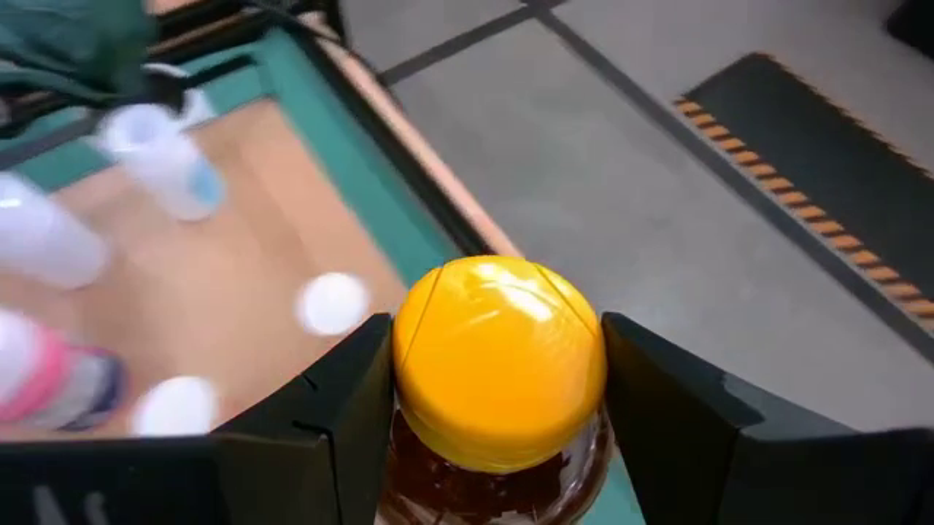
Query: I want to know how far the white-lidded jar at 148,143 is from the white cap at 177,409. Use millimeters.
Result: 131 millimeters.
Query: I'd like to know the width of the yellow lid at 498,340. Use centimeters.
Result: 4.2 centimeters.
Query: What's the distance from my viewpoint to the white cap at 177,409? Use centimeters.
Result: 16.4 centimeters.
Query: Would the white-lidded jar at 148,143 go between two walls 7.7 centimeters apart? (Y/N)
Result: Y.
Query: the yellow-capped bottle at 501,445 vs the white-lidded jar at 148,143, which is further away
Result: The white-lidded jar.
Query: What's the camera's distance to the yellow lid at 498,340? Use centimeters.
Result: 9.3 centimeters.
